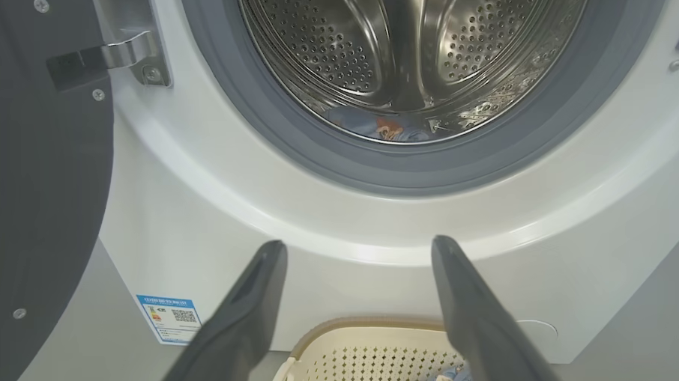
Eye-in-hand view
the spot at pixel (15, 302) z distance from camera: 8.4 in
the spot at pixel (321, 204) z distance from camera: 13.7 in
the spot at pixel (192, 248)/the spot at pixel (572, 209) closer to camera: The spot at pixel (572, 209)
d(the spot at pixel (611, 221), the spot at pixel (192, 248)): 15.6 in
